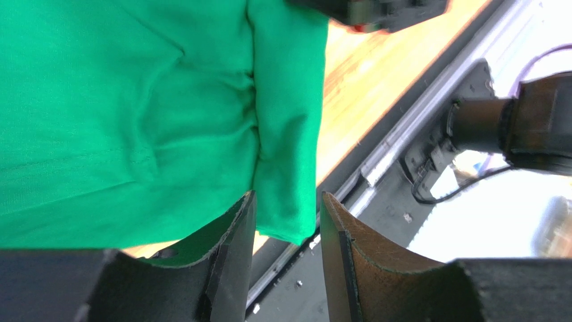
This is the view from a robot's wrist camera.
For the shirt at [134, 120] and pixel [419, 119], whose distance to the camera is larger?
pixel [419, 119]
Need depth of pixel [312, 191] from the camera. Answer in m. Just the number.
0.200
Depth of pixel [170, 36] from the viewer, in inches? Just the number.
6.7
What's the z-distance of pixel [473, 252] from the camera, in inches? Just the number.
17.7
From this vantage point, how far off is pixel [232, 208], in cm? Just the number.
11.9
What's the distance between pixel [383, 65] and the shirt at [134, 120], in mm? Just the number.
232
